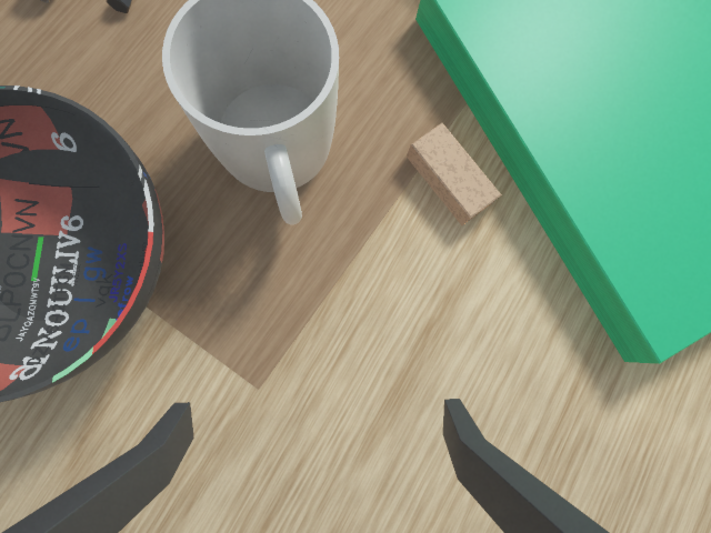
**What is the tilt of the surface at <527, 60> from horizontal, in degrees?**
0

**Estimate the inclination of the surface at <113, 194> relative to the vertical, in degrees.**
58

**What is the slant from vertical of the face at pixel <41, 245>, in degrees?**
90

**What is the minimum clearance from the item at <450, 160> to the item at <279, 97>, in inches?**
1.8

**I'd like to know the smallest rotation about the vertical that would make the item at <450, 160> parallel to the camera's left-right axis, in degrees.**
53

